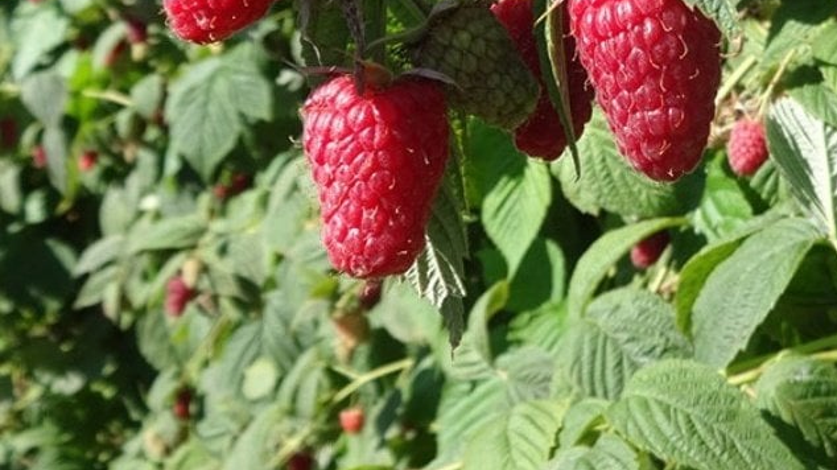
- quick check: the spot at (677,419) or the red raspberry at pixel (648,66) closer to cam? Tell me briefly.
- That would be the red raspberry at pixel (648,66).
- What depth does the camera see the unripe green raspberry at pixel (478,64) at? Tell me briefly.
- About 26.2 cm from the camera.
- I'd like the distance from the camera to the spot at (339,124). Tell me briefly.
- The depth is 26.5 cm.
